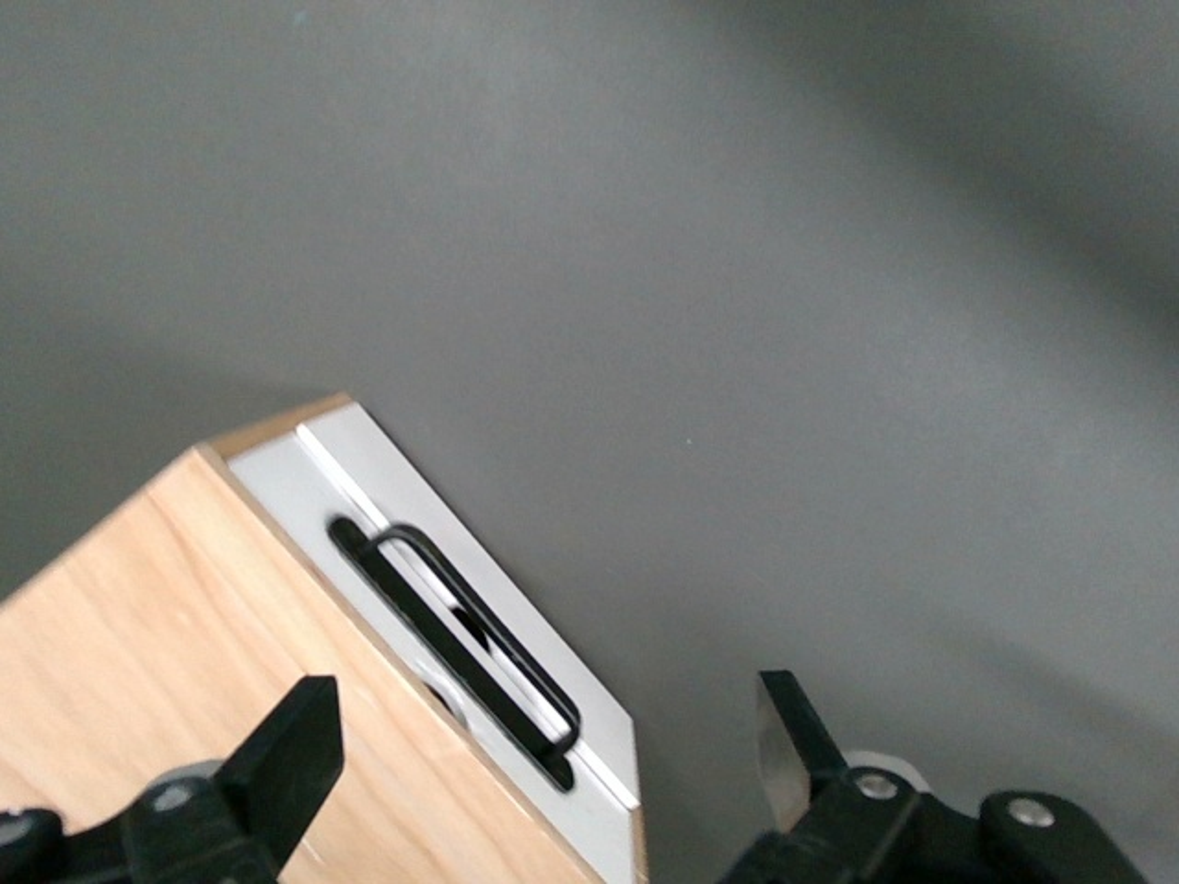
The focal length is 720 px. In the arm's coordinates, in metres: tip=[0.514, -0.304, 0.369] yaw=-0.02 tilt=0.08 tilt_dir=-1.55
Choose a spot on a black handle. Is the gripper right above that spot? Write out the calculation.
Black handle: pixel (361, 551)
Where the gripper would land: (579, 449)
Error right in the image ≈ -0.114 m
Error up in the image ≈ -0.025 m
Image right, in the arm's axes = (cos(yaw), sin(yaw)) = (cos(-0.02), sin(-0.02)) = (1.000, -0.020)
Image up, in the arm's axes = (-sin(yaw), cos(yaw)) = (0.020, 1.000)
Move = error right · image right + error up · image up = -0.114 · (1.000, -0.020) + (-0.025) · (0.020, 1.000) = (-0.115, -0.023) m
Target = tip + move = (0.514, -0.304) + (-0.115, -0.023) = (0.399, -0.327) m
Length of the move = √((-0.115)² + (-0.023)²) = 0.117 m
Lined up (within 0.02 m)? 0.117 ≥ 0.02, so no
